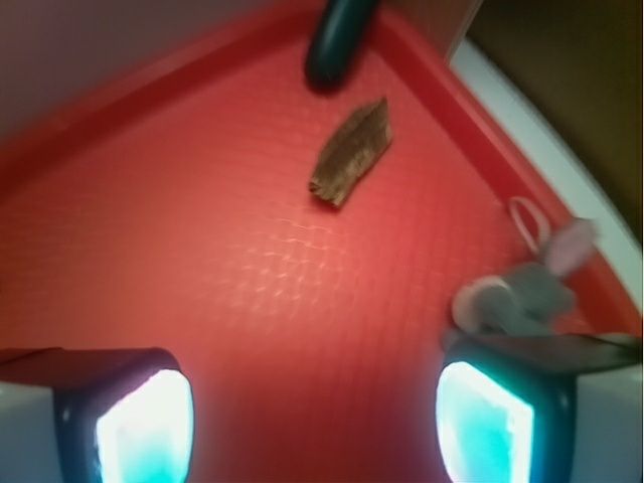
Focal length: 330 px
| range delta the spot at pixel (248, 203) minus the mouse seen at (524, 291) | 40 mm. |
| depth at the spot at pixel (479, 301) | 125 mm. |
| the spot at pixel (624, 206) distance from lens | 167 mm. |
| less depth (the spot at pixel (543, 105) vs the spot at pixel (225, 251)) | The spot at pixel (225, 251). |
